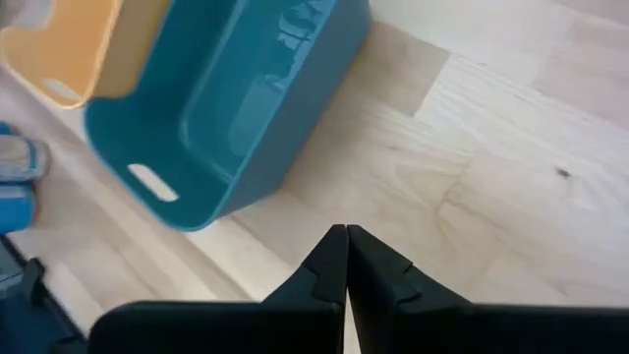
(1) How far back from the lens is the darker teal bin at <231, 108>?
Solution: approx. 27.0 cm
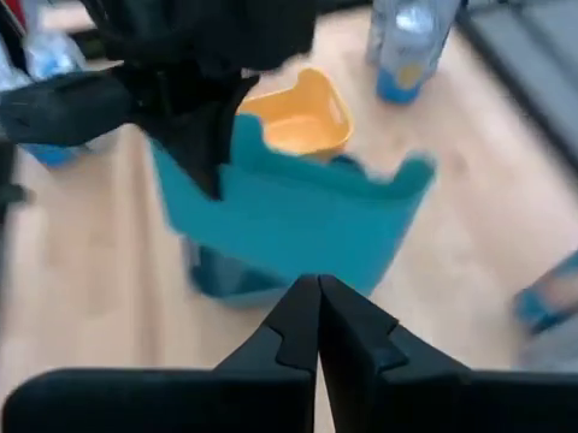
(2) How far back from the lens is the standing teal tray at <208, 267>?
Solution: approx. 41.5 cm
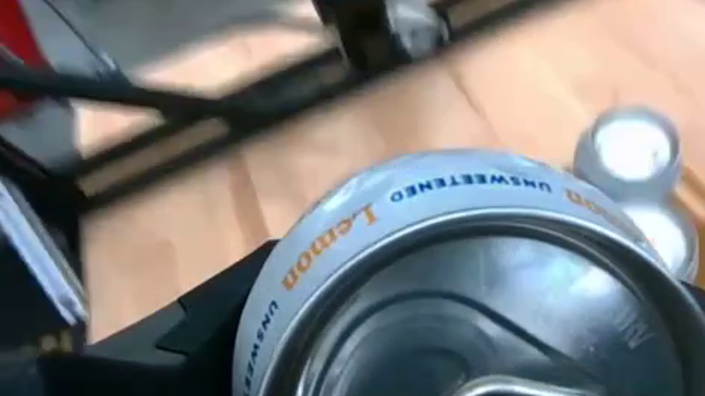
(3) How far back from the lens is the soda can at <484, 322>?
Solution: approx. 6.4 cm
